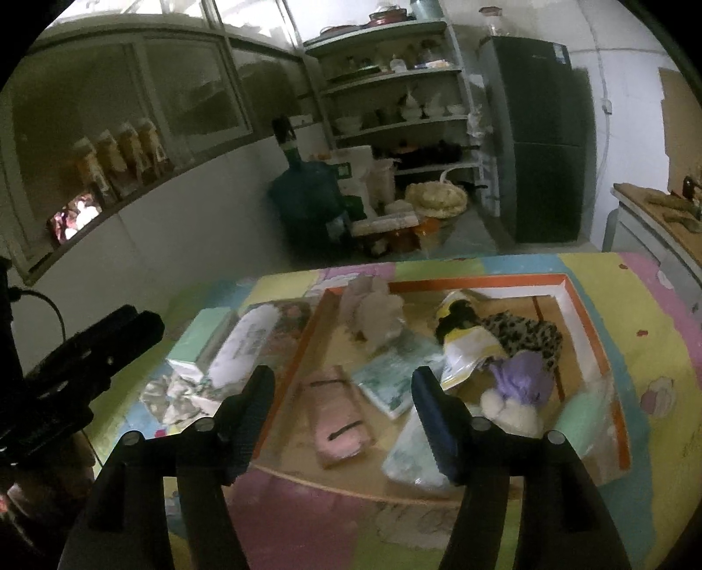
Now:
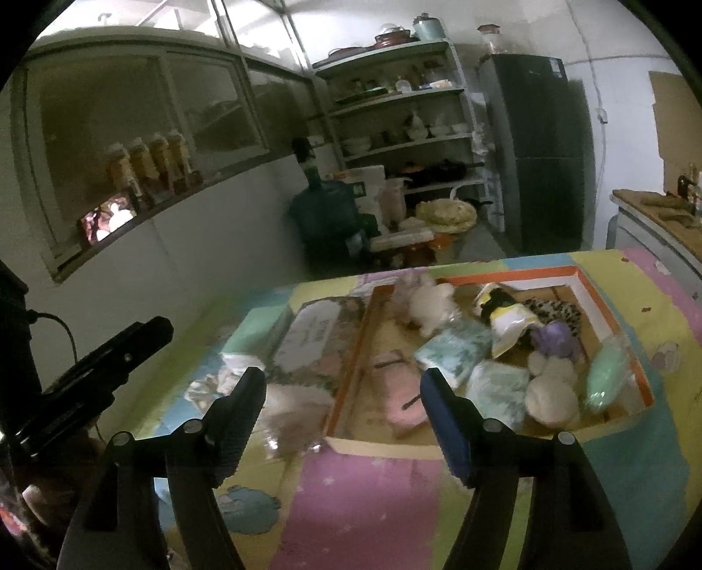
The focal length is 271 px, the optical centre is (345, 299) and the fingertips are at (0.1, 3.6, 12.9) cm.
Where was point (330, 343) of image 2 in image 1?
[261, 357]
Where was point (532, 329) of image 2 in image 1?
[492, 361]
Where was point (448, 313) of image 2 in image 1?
[395, 330]
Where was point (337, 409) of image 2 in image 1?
[266, 429]
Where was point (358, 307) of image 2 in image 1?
[301, 313]
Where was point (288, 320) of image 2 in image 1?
[230, 325]
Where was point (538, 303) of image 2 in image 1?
[510, 321]
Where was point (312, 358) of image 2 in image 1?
[241, 374]
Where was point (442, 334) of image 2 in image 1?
[387, 354]
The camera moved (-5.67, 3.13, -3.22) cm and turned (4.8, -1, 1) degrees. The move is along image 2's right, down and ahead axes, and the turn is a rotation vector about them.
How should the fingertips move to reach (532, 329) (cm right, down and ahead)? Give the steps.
Same point in image 1: (492, 361)
Lens distortion: large, but it has little effect on this depth
Without the rotation = (492, 361) rotated by (-4.8, 1, -1) degrees = (503, 383)
Disparity in y = 383 - 329 = 54 px
Pixels from centre = 383 - 299 = 84 px
Depth = (focal length * move down - pixels from centre * move ahead) / disparity = (271 * 3.13 - 84 * (-3.22)) / 54 = (848.23 - (-270.48)) / 54 = 1118.71 / 54 = 20.7 cm
Right of the camera: about 17.5 cm
Down from the camera: about 2.7 cm
From the fingertips = (right, down, depth) - fingertips = (17.5, 2.7, 20.7) - (0.1, 3.6, 12.9) = (17.4, -0.9, 7.8) cm
Would the fingertips close on that exact spot? no
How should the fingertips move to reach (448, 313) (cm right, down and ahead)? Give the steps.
Same point in image 1: (395, 330)
Lens distortion: too large to triangulate
Estimated depth: about 25.9 cm
Right of the camera: about 10.4 cm
Down from the camera: about 1.4 cm
From the fingertips = (right, down, depth) - fingertips = (10.4, 1.4, 25.9) - (0.1, 3.6, 12.9) = (10.3, -2.2, 13.0) cm
Would the fingertips close on that exact spot? no
